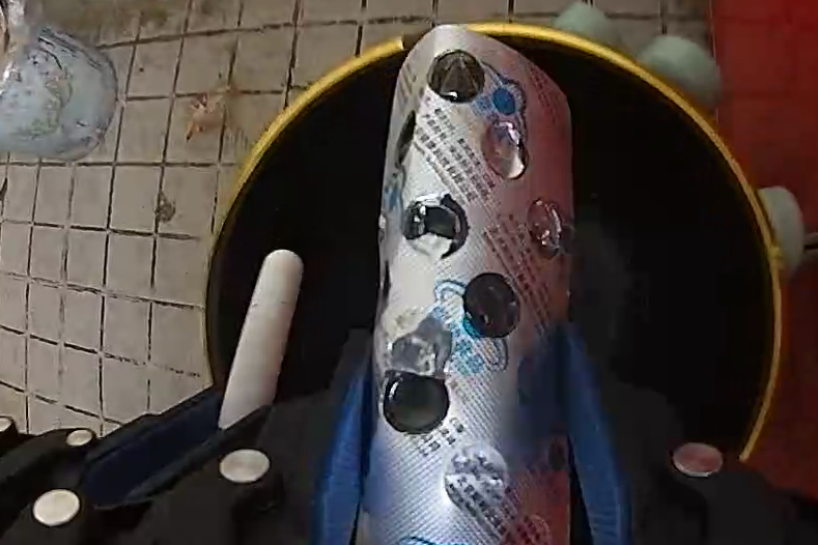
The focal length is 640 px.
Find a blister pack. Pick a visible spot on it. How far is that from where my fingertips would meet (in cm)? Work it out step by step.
Where the fingertips would meet: at (475, 370), depth ~ 12.9 cm
Blister pack: at (469, 319), depth ~ 11.1 cm
Ahead = object depth - fingertip depth = 11.1 - 12.9 = -1.8 cm
Right of the fingertips ~ -0.1 cm
Down from the fingertips ~ -1.4 cm
Distance = sqrt(ahead**2 + right**2 + down**2) = sqrt((-1.8)**2 + (-0.1)**2 + (-1.4)**2) = 2.3 cm
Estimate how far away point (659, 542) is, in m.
0.067
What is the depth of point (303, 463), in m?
0.081
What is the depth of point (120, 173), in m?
0.848
